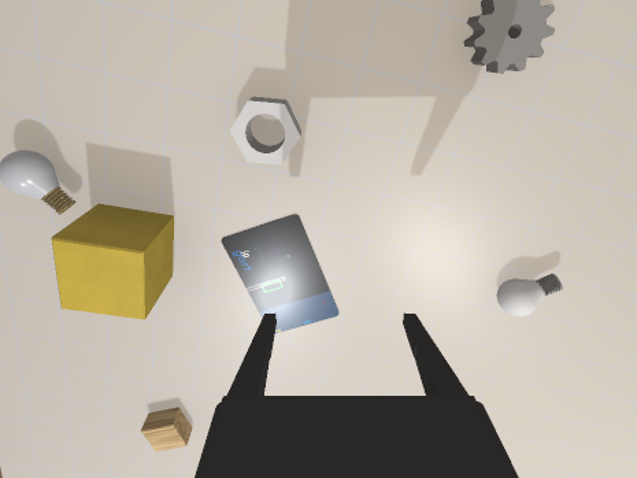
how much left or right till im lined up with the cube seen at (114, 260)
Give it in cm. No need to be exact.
12cm to the left.
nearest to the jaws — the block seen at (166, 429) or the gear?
The gear.
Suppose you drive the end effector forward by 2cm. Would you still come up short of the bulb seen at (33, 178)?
Yes.
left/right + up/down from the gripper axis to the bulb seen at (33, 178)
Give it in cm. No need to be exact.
16cm to the left / 6cm up.
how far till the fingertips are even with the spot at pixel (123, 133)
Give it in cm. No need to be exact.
6cm.
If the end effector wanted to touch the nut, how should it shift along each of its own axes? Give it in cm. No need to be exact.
5cm to the left / 8cm up / 5cm forward.
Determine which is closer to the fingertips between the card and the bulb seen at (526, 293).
The card.
